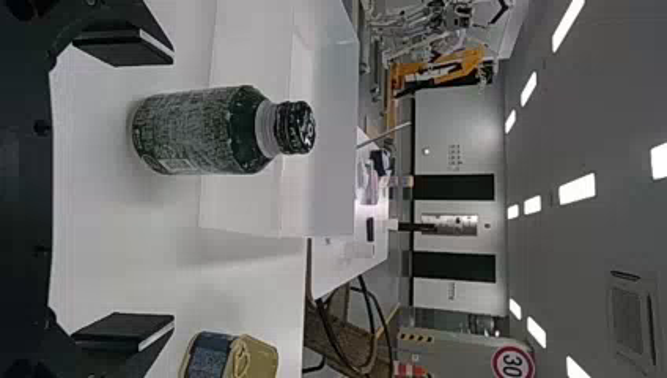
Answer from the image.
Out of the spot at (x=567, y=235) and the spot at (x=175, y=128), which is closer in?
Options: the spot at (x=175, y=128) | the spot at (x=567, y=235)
the spot at (x=175, y=128)
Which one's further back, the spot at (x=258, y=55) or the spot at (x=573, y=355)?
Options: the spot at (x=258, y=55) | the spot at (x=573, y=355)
the spot at (x=573, y=355)
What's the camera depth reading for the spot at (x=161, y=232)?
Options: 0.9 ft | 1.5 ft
0.9 ft
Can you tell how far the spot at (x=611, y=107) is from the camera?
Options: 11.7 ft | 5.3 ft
11.7 ft
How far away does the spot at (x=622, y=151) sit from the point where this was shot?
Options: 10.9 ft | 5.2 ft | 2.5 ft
10.9 ft
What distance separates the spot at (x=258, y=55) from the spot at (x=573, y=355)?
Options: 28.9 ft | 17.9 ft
17.9 ft
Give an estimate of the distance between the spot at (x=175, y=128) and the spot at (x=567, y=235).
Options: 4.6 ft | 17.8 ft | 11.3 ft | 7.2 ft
17.8 ft
